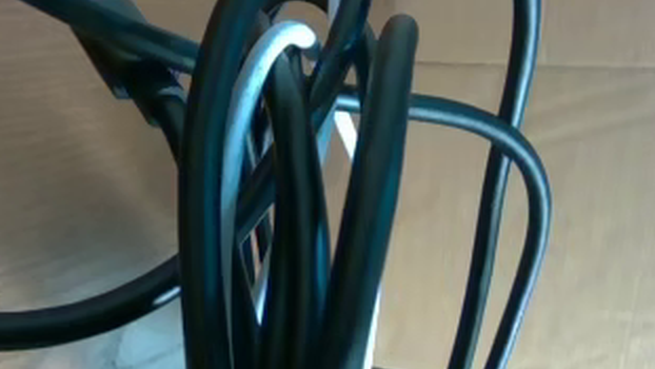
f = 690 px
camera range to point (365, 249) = 81 millimeters
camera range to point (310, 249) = 84 millimeters
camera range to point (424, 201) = 884 millimeters
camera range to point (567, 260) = 858 millimeters
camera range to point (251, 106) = 87 millimeters
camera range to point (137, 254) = 387 millimeters
